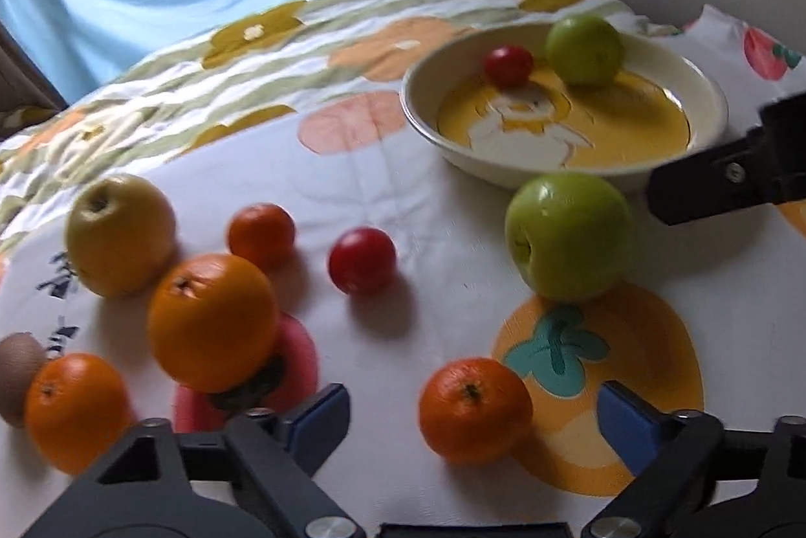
Suppose two grippers wait at opposite side edges of the image. Which one, left or right, has the shorter reach to the green apple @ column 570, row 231?
=> right
If a detector's box slid from the green apple onto the small red tomato @ column 361, row 263 by mistake, did it slide left or right?
=> left
